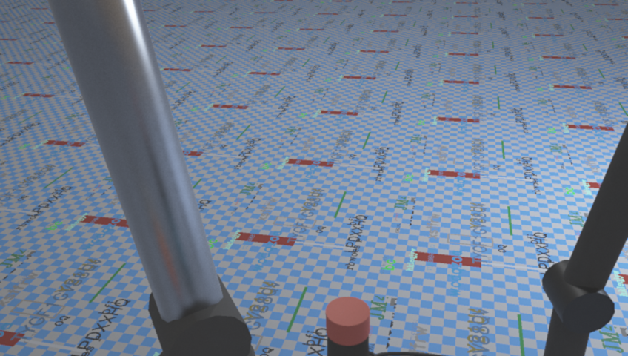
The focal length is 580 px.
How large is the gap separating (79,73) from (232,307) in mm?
311

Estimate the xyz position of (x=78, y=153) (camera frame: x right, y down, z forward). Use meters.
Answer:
(-0.558, -0.057, 1.377)

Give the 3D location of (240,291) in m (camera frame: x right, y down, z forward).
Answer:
(-0.114, 0.174, 0.895)

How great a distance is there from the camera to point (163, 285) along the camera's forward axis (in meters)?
0.616

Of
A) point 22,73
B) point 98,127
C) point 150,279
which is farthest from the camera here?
point 22,73

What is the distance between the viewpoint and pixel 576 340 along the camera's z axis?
61.6 cm

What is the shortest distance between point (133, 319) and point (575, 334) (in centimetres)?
58.8

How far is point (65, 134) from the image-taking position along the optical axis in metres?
1.488

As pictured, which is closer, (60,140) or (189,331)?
(189,331)

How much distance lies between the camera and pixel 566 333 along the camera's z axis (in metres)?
0.616

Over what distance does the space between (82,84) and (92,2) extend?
0.078 meters

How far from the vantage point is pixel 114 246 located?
101.8cm

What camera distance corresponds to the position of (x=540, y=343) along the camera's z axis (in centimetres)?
77.5

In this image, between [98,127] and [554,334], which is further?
[554,334]

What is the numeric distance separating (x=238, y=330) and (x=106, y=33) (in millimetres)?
349

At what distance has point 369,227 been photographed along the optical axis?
104.7 centimetres

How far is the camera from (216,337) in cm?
64.3

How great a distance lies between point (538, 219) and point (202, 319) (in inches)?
26.91

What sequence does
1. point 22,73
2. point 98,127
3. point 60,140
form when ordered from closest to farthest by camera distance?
point 98,127 → point 60,140 → point 22,73

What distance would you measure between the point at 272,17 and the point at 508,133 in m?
1.574

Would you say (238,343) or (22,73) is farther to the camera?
(22,73)

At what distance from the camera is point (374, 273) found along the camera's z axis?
92.5 cm

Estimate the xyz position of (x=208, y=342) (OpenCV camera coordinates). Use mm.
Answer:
(-117, 181, 641)
